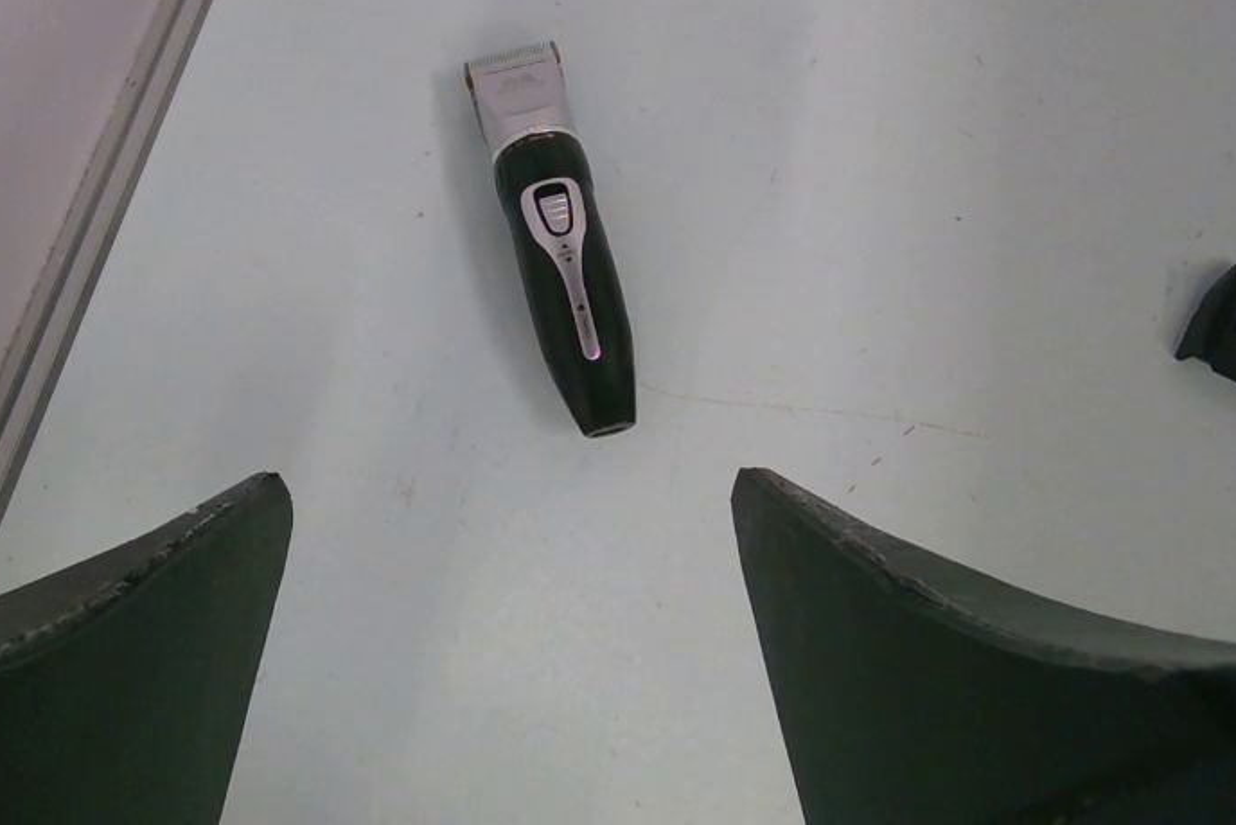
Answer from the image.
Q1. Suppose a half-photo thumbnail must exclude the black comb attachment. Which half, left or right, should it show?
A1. left

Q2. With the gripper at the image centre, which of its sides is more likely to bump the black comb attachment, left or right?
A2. right

